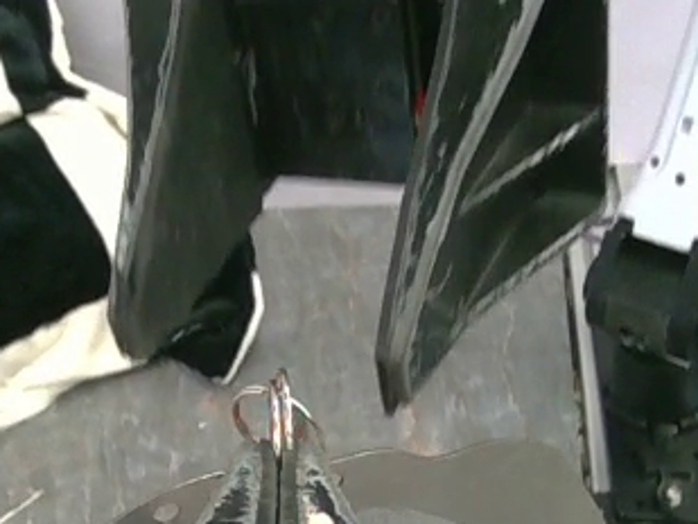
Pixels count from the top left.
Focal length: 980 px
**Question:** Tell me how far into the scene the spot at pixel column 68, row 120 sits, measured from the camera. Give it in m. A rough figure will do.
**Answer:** 0.72

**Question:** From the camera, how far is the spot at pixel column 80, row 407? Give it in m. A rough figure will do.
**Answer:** 0.73

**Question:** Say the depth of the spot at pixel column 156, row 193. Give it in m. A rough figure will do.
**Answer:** 0.20

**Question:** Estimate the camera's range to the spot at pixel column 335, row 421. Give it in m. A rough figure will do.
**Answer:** 0.69

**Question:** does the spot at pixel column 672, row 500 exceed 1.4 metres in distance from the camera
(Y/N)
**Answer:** N

